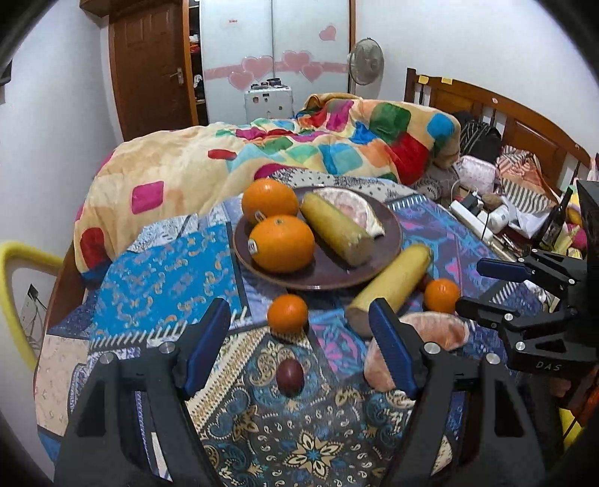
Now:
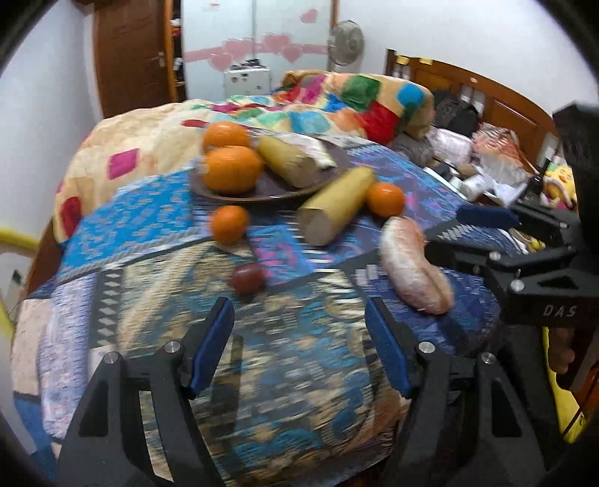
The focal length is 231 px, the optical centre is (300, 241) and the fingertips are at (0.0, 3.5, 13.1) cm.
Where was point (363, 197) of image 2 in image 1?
[418, 281]
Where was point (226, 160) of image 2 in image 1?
[279, 240]
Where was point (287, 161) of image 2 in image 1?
[343, 240]
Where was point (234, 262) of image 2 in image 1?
[295, 354]
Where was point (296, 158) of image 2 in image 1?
[353, 237]
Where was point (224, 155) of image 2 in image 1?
[276, 232]
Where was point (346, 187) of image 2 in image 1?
[404, 280]
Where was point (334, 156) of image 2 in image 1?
[382, 219]
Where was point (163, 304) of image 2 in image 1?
[229, 396]
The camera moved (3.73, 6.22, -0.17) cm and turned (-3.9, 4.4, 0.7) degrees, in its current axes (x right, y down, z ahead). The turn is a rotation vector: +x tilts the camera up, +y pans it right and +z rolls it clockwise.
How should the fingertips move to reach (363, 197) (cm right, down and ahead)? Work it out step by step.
Match in image 1: (418, 281)
Lens distortion: too large to triangulate
Estimated depth: about 20.5 cm
Right of the camera: about 5.9 cm
Down from the camera: about -4.0 cm
From the fingertips = (right, down, depth) - fingertips = (5.9, -4.0, 20.5) - (0.0, 3.5, 13.1) = (5.9, -7.5, 7.4) cm
Between the fingers? no
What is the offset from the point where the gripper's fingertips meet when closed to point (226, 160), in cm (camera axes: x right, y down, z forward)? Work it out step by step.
Match in image 1: (279, 240)
Lens distortion: too large to triangulate
Estimated depth: about 20.0 cm
Right of the camera: about -6.9 cm
Down from the camera: about -7.6 cm
From the fingertips = (right, down, depth) - fingertips = (-6.9, -7.6, 20.0) - (0.0, 3.5, 13.1) = (-6.9, -11.1, 6.9) cm
Between the fingers? no
